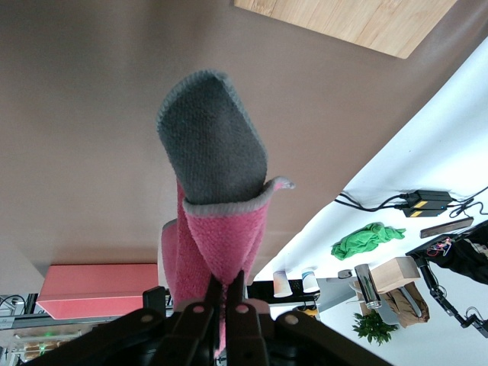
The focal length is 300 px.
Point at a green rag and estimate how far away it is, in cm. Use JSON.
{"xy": [363, 240], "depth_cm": 94.0}
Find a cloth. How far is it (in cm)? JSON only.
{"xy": [216, 150], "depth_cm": 13.5}
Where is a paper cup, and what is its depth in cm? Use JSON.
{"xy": [280, 280], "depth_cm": 116.8}
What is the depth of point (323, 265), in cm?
118.2
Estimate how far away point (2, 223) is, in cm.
58.9
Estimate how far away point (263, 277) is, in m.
1.21
